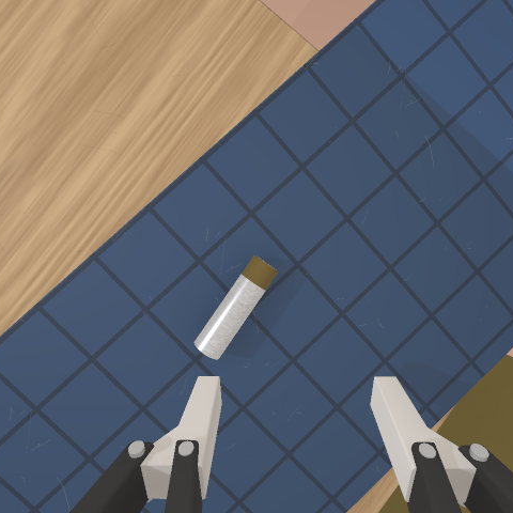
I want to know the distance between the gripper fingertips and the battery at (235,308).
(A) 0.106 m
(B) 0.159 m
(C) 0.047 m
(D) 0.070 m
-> (D)
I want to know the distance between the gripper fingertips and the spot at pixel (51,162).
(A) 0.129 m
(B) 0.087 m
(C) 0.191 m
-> (C)
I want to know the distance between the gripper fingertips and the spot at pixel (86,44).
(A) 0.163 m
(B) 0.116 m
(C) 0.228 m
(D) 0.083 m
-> (C)
